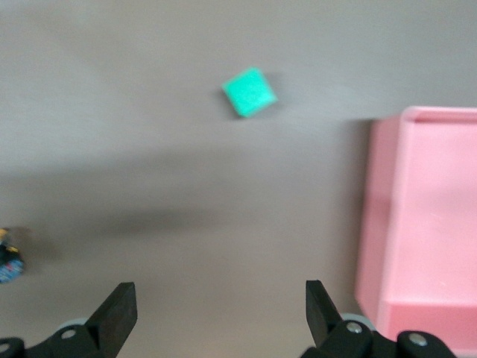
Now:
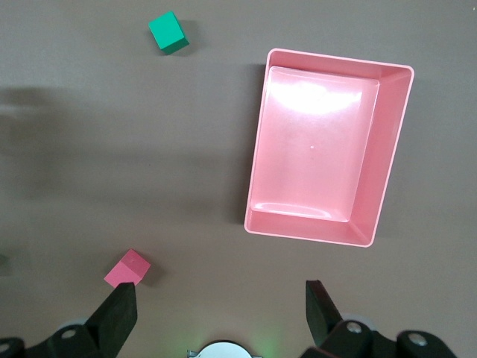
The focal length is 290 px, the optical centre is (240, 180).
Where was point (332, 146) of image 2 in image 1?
[461, 211]
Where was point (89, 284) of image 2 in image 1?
out of view
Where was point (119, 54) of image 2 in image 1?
[179, 123]
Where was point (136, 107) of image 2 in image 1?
[204, 188]
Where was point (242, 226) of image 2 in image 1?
hidden
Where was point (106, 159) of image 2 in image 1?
[168, 257]
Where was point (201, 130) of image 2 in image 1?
[291, 208]
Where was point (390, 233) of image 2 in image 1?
out of view
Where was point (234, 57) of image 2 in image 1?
[330, 113]
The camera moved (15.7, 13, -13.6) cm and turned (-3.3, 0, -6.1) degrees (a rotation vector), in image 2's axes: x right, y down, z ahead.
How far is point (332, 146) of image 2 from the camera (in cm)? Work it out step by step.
In image 1: (461, 211)
Lens distortion: small
Corrected for the turn = (461, 211) rotated by (3.3, 0, 6.1) degrees = (456, 217)
Shift in x = 456 − 332 = 124 px
Pixels from centre = 456 − 240 = 216 px
Depth = (focal length × move right − pixels from centre × move ahead) ÷ shift = (290 × 15.7 − 216 × (-13.6)) ÷ 124 = (4553 − (-2937.6)) ÷ 124 = 7490.6 ÷ 124 = 60.4 cm
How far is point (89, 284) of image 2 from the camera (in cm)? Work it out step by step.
In image 1: out of view, so can't triangulate
Estimated depth ≈ 69.0 cm
